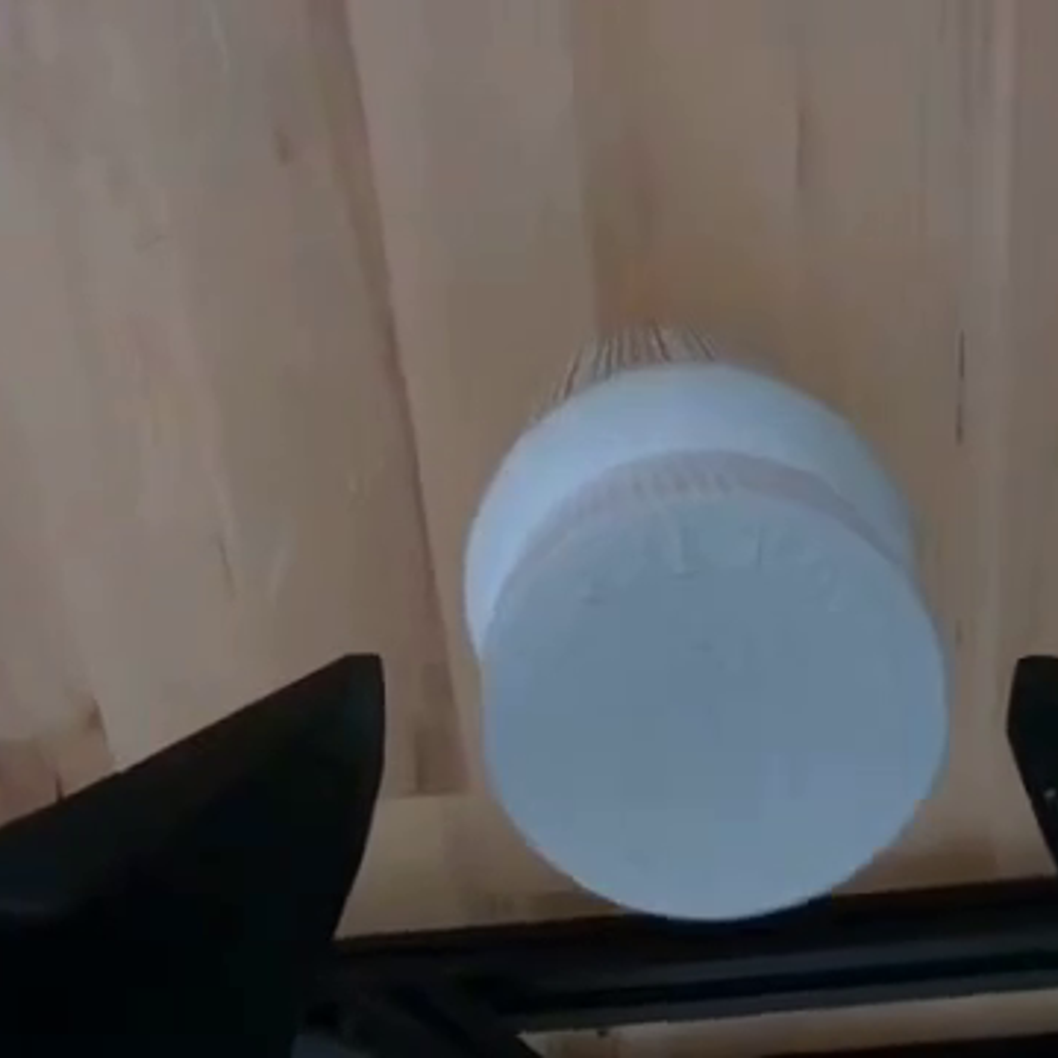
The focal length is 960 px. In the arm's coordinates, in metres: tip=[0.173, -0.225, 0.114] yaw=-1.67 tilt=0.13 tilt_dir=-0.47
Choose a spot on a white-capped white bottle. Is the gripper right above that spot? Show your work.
White-capped white bottle: pixel (706, 677)
Going straight down, the gripper lands at: (713, 704)
Gap right in the picture ~ -0.003 m
Gap up in the picture ~ 0.008 m
Picture right, in the arm's axes = (cos(yaw), sin(yaw)) = (cos(-1.67), sin(-1.67)) = (-0.099, -0.995)
Picture up, in the arm's axes = (-sin(yaw), cos(yaw)) = (0.995, -0.099)
Move = gap right * picture right + gap up * picture up = -0.003 * (-0.099, -0.995) + 0.008 * (0.995, -0.099) = (0.008, 0.002) m
Goal = tip + move = (0.173, -0.225) + (0.008, 0.002) = (0.181, -0.223) m
Distance to move = sqrt(0.008**2 + 0.002**2) = 0.008 m
Lined up (within 0.02 m)? 0.008 < 0.02, so yes
